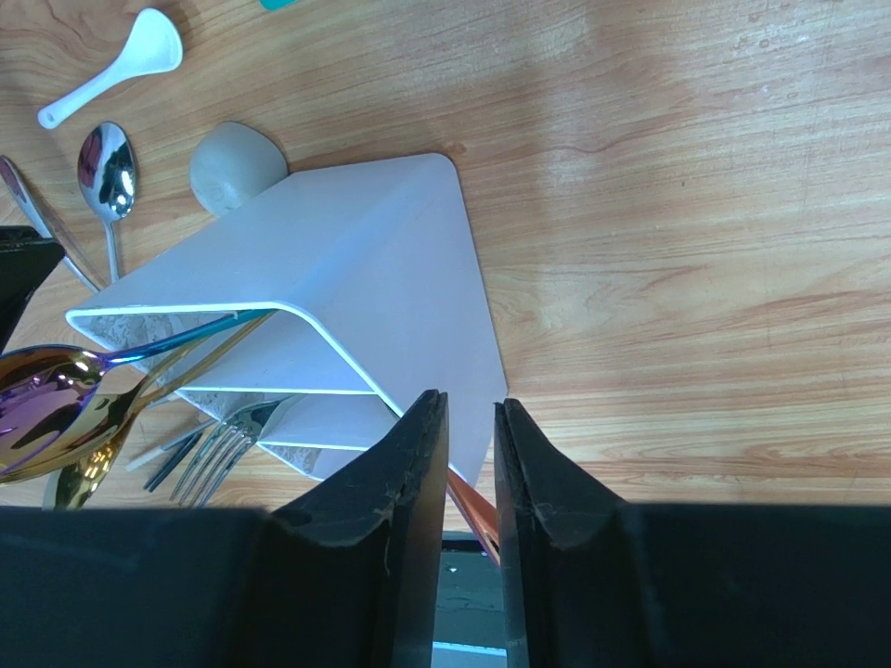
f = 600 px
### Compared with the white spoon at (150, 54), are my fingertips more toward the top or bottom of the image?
Bottom.

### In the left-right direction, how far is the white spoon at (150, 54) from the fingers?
Left: 14.8 cm.

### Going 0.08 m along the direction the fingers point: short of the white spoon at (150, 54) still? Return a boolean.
True

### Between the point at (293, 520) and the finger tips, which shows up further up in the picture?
The finger tips.

